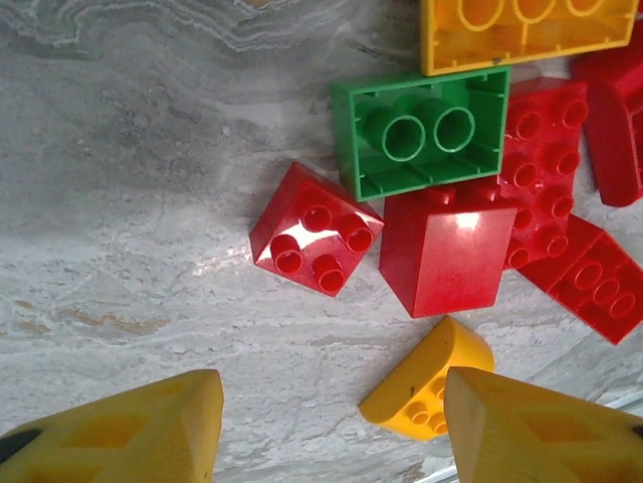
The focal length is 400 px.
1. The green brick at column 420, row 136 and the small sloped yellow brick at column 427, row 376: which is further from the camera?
The small sloped yellow brick sits farther back.
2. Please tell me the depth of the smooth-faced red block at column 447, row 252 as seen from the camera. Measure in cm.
Close to 12.3 centimeters.
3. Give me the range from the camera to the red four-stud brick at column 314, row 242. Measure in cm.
It's roughly 12.3 centimeters from the lens.
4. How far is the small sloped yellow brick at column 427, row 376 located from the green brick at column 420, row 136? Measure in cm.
Close to 10.6 centimeters.
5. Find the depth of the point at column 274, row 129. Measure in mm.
It's roughly 124 millimeters from the lens.
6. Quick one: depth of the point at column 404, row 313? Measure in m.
Depth: 0.172 meters.
